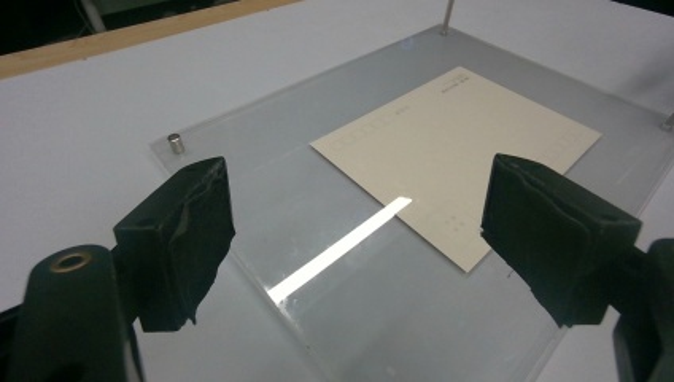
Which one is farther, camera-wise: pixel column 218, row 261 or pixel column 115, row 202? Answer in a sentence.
Measured from the camera, the farther of pixel column 218, row 261 and pixel column 115, row 202 is pixel column 115, row 202.
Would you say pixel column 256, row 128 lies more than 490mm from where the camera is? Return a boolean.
false
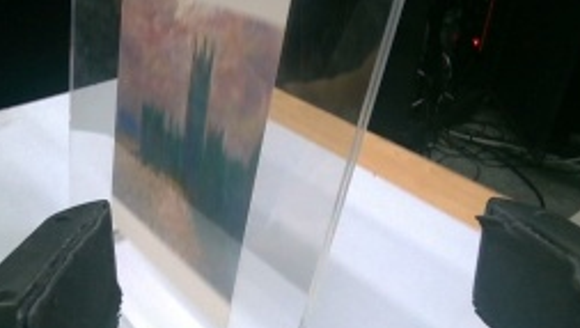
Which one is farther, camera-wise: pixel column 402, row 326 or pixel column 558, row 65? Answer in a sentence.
Measured from the camera, the farther of pixel column 402, row 326 and pixel column 558, row 65 is pixel column 558, row 65.
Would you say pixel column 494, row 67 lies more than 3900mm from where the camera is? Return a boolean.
false
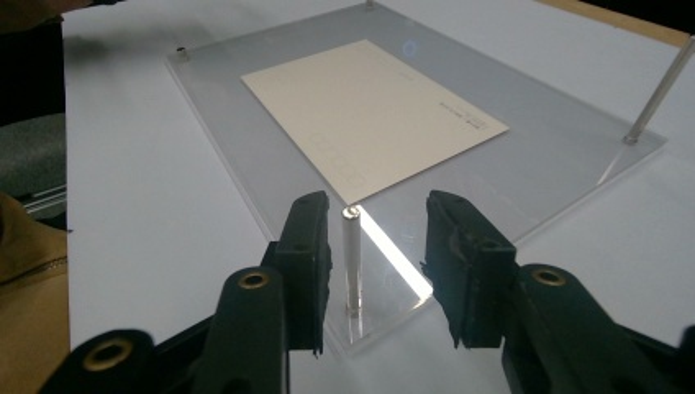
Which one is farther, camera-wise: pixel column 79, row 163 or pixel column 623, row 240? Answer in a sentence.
Measured from the camera, the farther of pixel column 79, row 163 and pixel column 623, row 240 is pixel column 79, row 163.
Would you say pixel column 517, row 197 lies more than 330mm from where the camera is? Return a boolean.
false
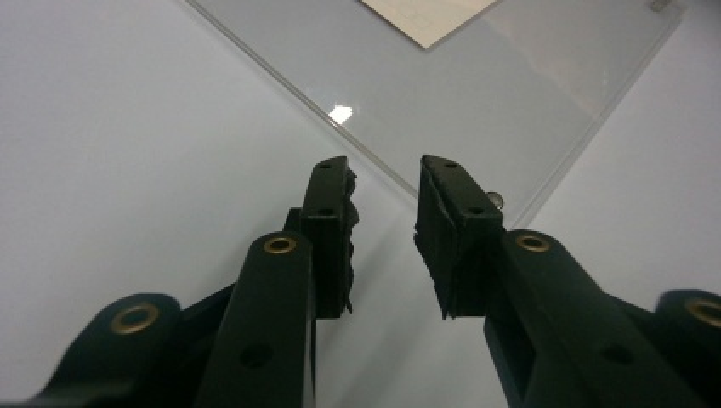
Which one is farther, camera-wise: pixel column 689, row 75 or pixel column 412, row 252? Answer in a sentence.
Measured from the camera, the farther of pixel column 689, row 75 and pixel column 412, row 252 is pixel column 689, row 75.
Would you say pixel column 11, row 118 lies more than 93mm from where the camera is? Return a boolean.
true
